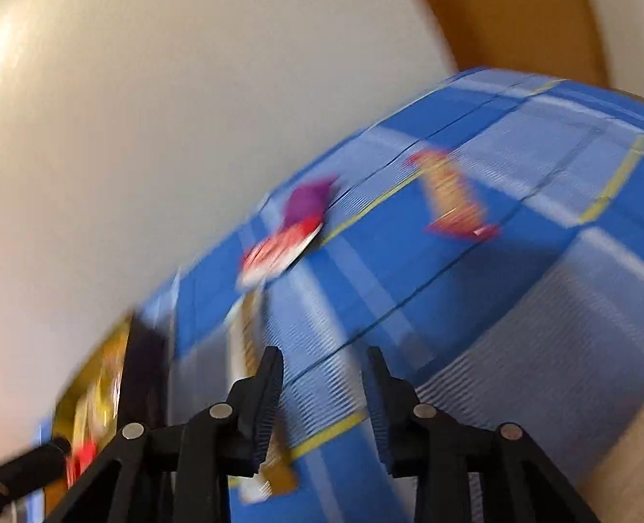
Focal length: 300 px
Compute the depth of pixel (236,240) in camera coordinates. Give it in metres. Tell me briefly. Maybe 0.358 metres.
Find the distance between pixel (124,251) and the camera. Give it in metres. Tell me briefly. 0.413 metres.
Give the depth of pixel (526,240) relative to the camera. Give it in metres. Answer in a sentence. It's roughly 0.148 metres from the lens.
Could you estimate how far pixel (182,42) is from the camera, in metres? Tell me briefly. Approximately 0.295 metres.
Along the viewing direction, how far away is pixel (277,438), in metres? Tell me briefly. Close to 0.151 metres.
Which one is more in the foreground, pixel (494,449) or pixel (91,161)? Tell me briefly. Should be pixel (494,449).
